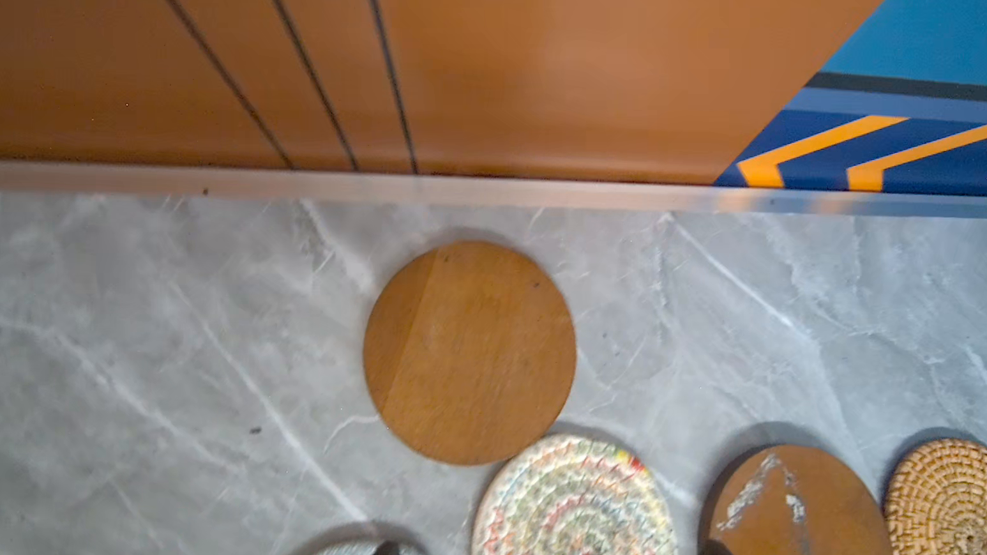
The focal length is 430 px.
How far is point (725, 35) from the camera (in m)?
0.19
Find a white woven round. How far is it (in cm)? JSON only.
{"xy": [572, 532], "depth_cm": 22.0}
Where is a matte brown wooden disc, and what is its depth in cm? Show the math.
Position in the image: (470, 331)
Edges: (436, 249), (503, 458)
Size in the image = sqrt((503 - 436)^2 + (458 - 249)^2) = 219 px
Physical size ≈ 10.8 cm
Depth = focal length * physical size / size in the image = 430 * 10.8 / 219 = 21.2 cm
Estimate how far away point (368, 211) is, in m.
0.24
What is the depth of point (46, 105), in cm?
20.1
